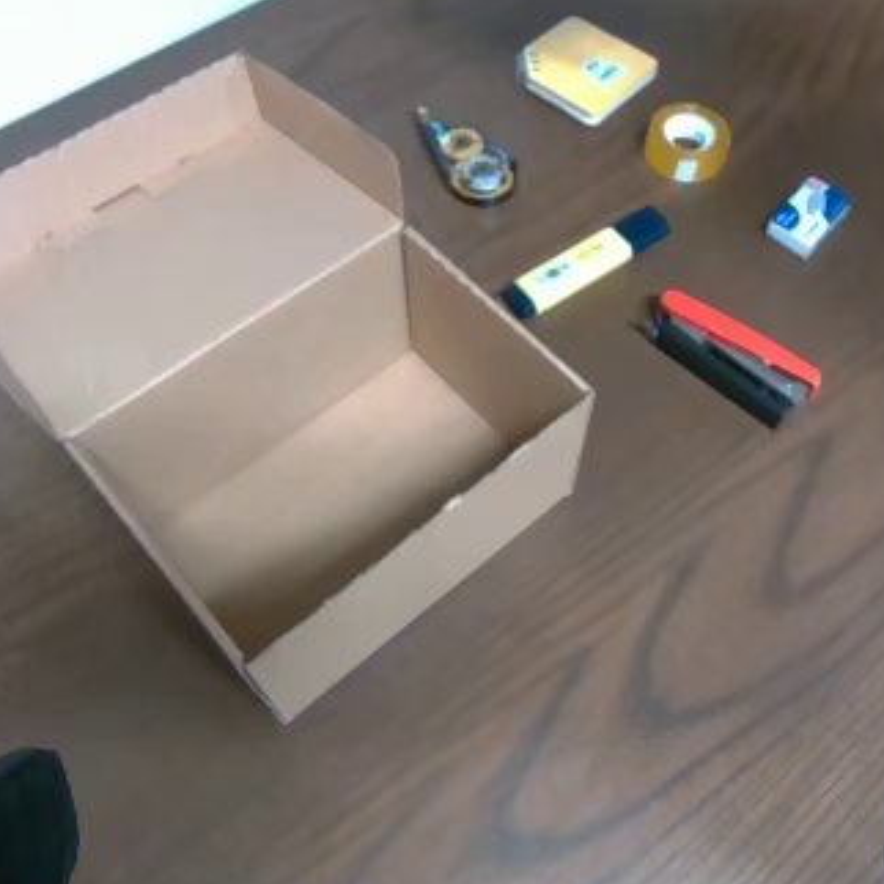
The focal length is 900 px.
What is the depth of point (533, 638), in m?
0.448
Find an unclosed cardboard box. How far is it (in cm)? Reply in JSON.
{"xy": [314, 415], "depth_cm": 50.3}
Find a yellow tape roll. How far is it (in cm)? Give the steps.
Position in the image: (684, 130)
Endpoints: (649, 133), (727, 152)
Size in pixels = √((727 - 649)² + (152 - 133)²) = 80 px
Real size ≈ 5.3 cm
Distance from the camera = focal length · real size / size in pixels = 900 · 5.3 / 80 = 59.6 cm
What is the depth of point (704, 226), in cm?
57.7
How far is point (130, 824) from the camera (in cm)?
40.5
